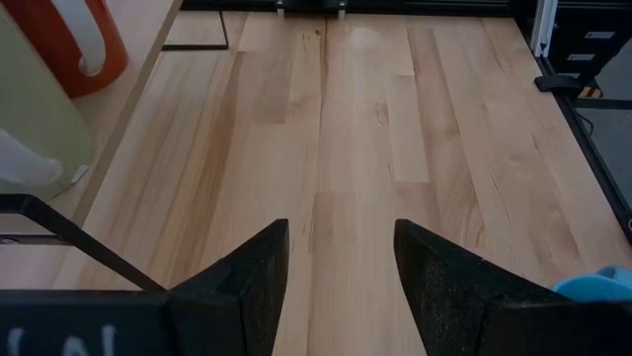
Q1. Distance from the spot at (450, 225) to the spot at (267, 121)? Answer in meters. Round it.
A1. Somewhere around 0.26 m.

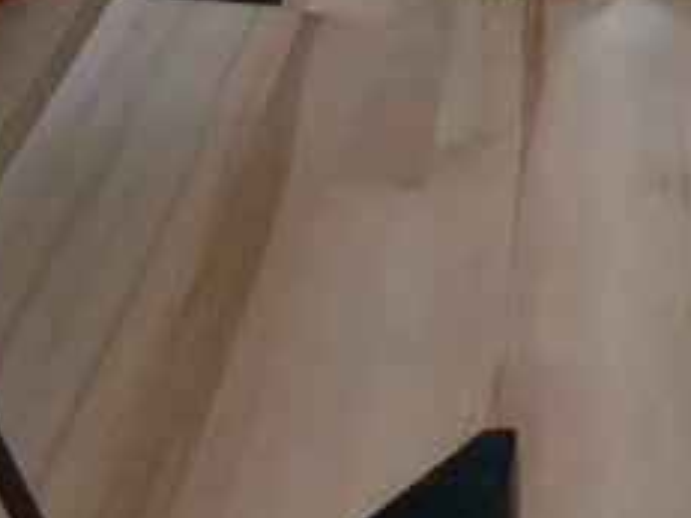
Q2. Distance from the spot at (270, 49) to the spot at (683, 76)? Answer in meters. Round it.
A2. Somewhere around 0.24 m.

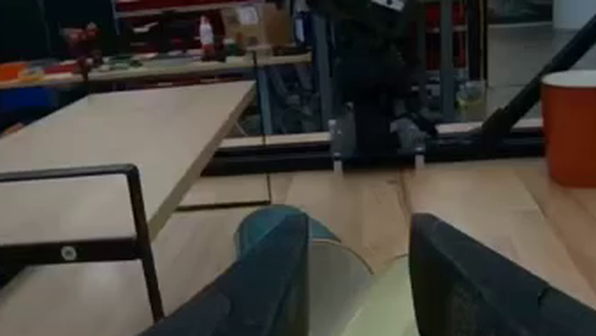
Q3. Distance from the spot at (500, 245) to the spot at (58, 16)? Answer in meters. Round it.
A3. Somewhere around 4.64 m.

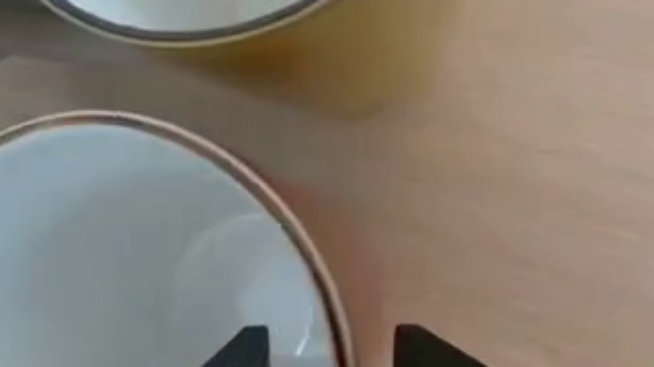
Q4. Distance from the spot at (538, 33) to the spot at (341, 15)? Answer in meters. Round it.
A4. Somewhere around 0.13 m.

